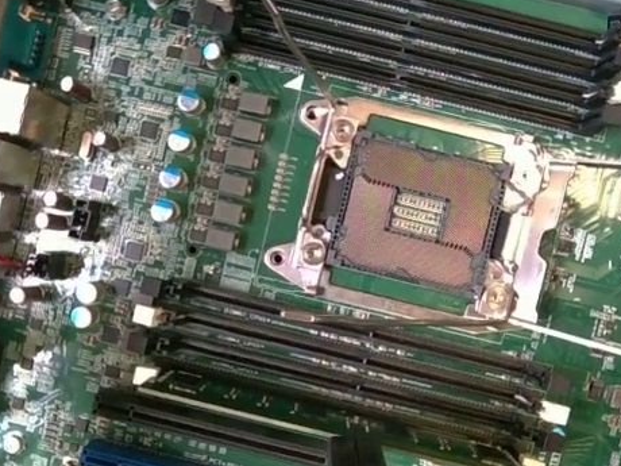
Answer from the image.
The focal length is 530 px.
Operator: Would you say the CPU socket at (455, 223) is wider than 1 inch?
Options: No | Yes
Robot: Yes
Operator: Camera distance of the motherboard at (465, 257)?
Options: 26 inches | 14 inches | 8 inches | 4 inches
Robot: 8 inches
